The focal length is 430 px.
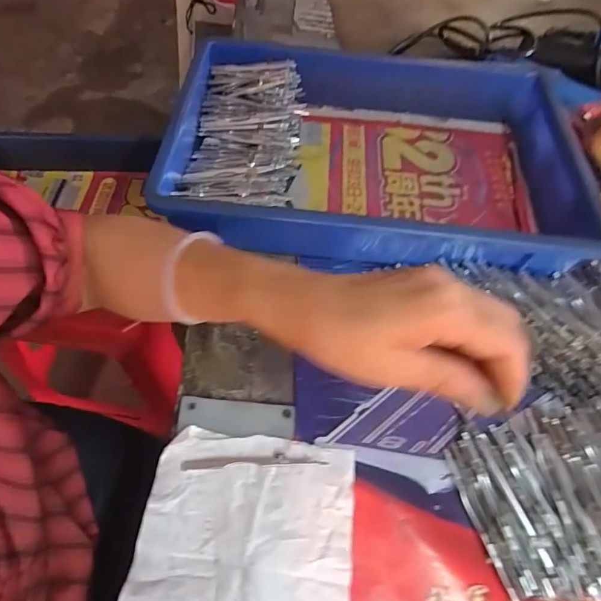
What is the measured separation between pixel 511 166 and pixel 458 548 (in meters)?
0.432

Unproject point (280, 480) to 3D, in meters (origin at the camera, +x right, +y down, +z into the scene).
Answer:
(-0.016, 0.136, 0.339)

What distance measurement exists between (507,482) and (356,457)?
0.369 feet

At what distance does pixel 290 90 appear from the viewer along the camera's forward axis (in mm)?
540

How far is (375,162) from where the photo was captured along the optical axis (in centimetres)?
54.0

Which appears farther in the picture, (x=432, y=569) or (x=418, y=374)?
(x=432, y=569)

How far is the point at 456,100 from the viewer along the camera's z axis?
0.568 m

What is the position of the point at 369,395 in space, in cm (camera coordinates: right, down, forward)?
(5.9, 8.2, 39.0)

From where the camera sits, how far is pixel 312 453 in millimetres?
354

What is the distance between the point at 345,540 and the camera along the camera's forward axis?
1.080 ft

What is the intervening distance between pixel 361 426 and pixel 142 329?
355 millimetres

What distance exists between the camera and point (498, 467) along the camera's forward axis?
1.167ft

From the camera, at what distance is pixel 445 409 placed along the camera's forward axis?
15.38 inches

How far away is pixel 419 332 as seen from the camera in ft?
0.709

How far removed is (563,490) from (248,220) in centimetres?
32.6

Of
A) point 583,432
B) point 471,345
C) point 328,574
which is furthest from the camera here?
point 583,432

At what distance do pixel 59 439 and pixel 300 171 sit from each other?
0.380 metres

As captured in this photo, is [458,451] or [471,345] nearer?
[471,345]

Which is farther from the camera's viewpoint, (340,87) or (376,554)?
(340,87)

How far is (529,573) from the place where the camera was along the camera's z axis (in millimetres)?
322

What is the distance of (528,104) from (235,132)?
14.64 inches

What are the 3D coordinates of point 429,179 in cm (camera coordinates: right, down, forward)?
(15.5, -14.7, 52.8)

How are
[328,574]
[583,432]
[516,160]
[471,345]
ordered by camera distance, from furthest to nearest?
[516,160]
[583,432]
[328,574]
[471,345]
